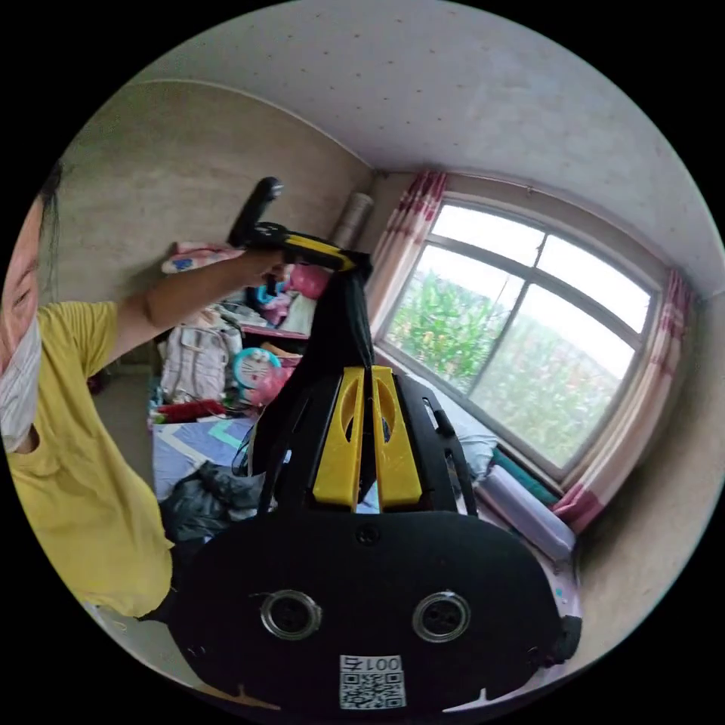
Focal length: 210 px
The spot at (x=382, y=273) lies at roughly 6.9 feet from the camera.
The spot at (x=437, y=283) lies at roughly 6.5 feet from the camera.
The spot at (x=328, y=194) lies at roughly 6.8 feet from the camera.
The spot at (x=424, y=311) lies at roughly 6.9 feet from the camera.
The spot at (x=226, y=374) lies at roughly 3.4 feet from the camera.
